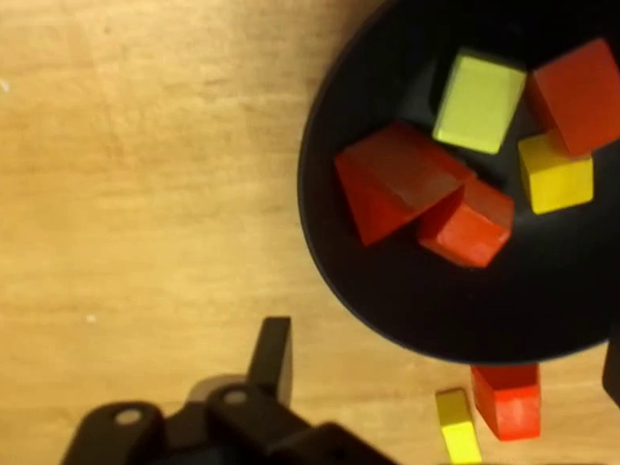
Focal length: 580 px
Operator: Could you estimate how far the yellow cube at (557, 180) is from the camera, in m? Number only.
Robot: 0.252
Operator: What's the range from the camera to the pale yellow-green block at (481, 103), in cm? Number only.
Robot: 23.0
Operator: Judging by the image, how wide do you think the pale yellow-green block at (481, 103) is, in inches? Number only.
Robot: 1.2
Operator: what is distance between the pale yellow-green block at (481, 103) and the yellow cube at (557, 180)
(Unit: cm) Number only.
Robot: 5.1
